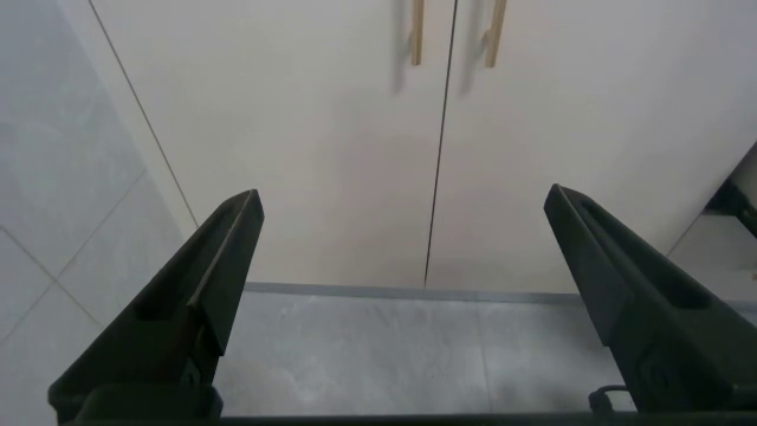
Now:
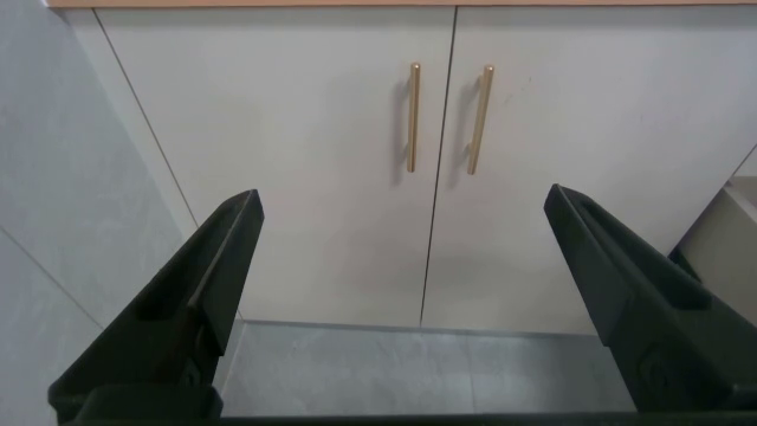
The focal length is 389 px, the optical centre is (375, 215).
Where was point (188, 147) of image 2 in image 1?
[146, 39]
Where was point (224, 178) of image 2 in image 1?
[191, 84]
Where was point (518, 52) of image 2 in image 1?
out of view
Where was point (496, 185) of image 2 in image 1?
[517, 90]
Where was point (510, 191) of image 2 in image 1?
[534, 99]
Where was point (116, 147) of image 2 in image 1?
[55, 34]
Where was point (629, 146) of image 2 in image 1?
[685, 29]
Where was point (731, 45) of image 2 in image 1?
out of view
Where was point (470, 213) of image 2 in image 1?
[485, 132]
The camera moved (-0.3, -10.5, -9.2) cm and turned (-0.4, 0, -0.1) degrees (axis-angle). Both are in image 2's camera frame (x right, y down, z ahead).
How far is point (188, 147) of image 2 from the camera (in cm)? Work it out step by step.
Same point in image 1: (146, 39)
Lens distortion: small
Without the rotation = (146, 39) rotated by (0.4, 0, 0.1) degrees = (146, 35)
Parallax in y = 35 - 147 = -112 px
Pixels from centre = 35 - 215 = -180 px
Depth = (focal length * move down - pixels from centre * move ahead) / parallax = (389 * (-10.5) - (-180) * (-9.2)) / (-112) = (-4084.5 - 1656) / (-112) = -5740.5 / (-112) = 51.3 cm
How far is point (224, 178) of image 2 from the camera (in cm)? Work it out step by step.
Same point in image 1: (191, 84)
Lens distortion: small
Without the rotation = (191, 84) rotated by (0.4, 0, 0.1) degrees = (191, 81)
Parallax in y = 81 - 178 = -97 px
Pixels from centre = 81 - 215 = -134 px
Depth = (focal length * move down - pixels from centre * move ahead) / parallax = (389 * (-10.5) - (-134) * (-9.2)) / (-97) = (-4084.5 - 1232.8) / (-97) = -5317.3 / (-97) = 54.8 cm
